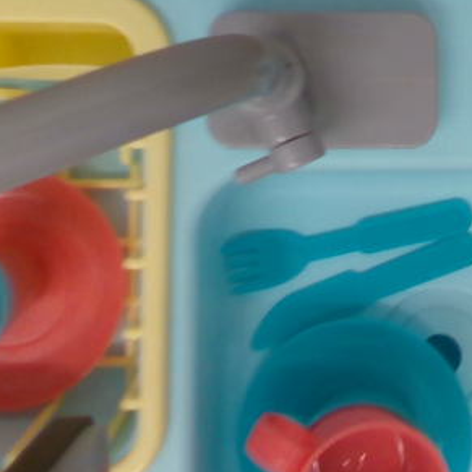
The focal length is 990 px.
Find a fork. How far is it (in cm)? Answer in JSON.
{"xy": [265, 258], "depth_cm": 42.3}
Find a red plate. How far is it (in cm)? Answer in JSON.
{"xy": [42, 224], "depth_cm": 40.6}
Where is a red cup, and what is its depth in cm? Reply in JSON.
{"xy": [359, 440], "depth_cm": 38.7}
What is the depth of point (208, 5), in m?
0.36
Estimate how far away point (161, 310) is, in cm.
35.9
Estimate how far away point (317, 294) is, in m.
0.43
